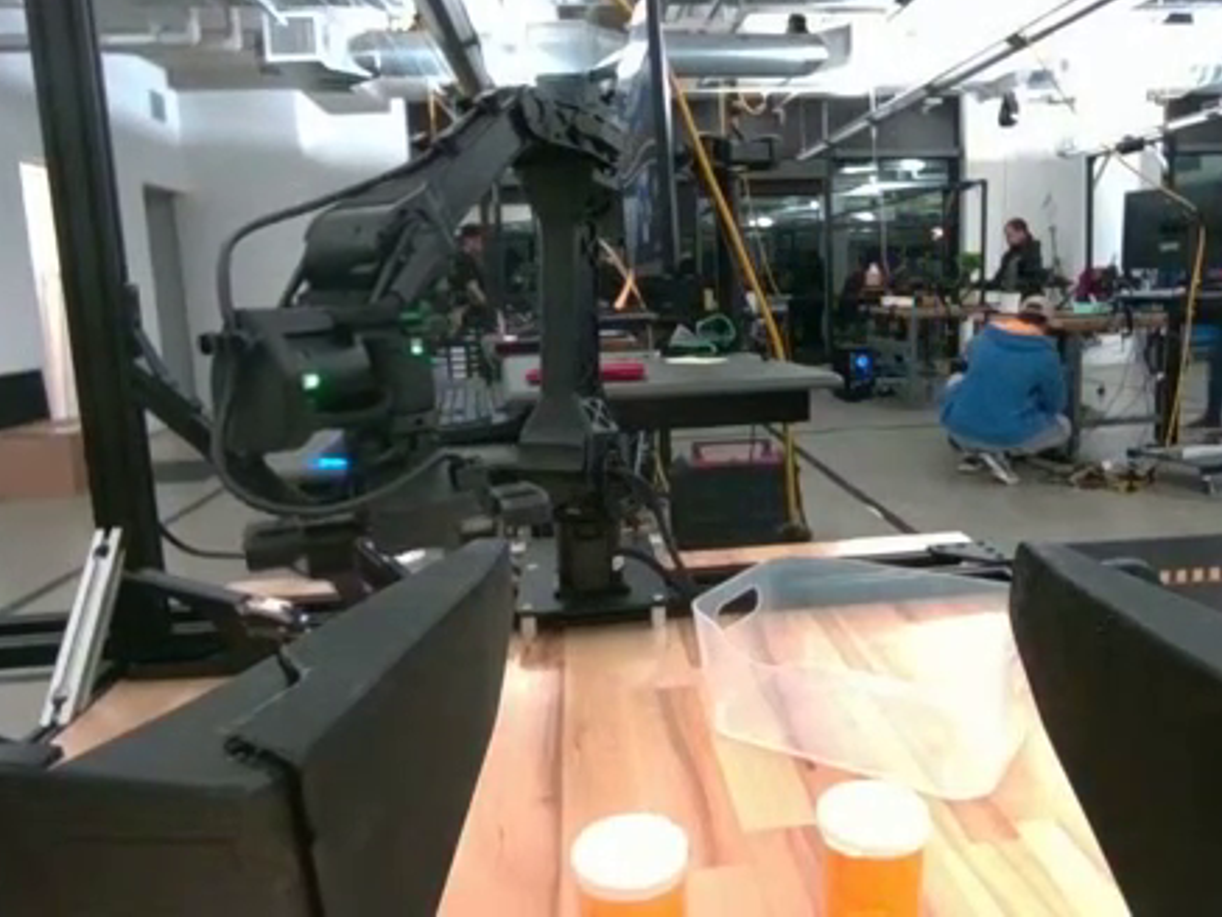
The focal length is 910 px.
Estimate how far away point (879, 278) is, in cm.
548.8
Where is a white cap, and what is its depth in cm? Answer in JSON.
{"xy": [627, 856], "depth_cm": 35.0}
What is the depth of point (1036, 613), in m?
0.101
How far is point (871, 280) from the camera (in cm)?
549.2
